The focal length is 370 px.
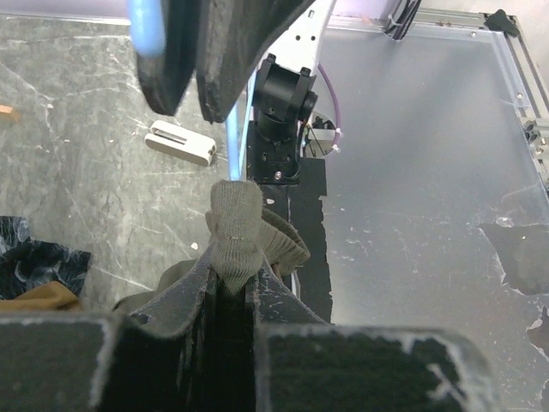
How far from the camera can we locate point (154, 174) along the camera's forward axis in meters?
0.551

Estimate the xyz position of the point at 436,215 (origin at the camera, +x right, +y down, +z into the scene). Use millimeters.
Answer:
(252, 15, 592)

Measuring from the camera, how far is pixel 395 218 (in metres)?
0.578

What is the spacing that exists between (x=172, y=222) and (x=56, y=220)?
16.2 centimetres

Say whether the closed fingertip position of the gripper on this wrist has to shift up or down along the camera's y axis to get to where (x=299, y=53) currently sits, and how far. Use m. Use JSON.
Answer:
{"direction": "up", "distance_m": 0.206}

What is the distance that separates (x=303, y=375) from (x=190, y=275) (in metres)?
0.080

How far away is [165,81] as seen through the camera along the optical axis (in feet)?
0.259

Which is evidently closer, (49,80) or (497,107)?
(49,80)

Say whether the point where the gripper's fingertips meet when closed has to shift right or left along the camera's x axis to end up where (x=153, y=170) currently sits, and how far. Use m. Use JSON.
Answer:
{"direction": "left", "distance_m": 0.169}

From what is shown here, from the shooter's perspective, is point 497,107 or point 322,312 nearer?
point 322,312

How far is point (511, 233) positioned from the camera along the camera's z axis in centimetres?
59.9

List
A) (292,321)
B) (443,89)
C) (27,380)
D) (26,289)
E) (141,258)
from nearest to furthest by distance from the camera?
(27,380)
(292,321)
(26,289)
(141,258)
(443,89)

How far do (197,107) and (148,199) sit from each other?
183mm

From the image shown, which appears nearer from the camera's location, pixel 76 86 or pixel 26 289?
pixel 26 289

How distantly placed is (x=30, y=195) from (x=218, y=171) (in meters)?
0.273

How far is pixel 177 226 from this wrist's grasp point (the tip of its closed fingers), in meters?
0.395

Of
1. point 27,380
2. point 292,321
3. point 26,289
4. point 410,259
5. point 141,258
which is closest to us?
point 27,380

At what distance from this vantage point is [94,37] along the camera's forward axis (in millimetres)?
647

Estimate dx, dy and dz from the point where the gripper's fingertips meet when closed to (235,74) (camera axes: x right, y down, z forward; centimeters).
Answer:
(0.6, -4.7, -6.8)

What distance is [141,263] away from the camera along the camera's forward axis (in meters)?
0.494

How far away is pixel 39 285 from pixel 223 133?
339mm

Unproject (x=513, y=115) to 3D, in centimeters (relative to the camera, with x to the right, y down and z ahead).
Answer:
(44.4, -16.8, 71.0)

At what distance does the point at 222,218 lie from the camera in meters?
0.105

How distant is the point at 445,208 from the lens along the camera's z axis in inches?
23.64

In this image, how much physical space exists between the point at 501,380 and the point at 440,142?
0.375m

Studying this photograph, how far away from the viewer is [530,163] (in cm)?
66.6

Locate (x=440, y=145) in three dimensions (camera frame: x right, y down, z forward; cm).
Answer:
(28.5, -10.4, 65.3)
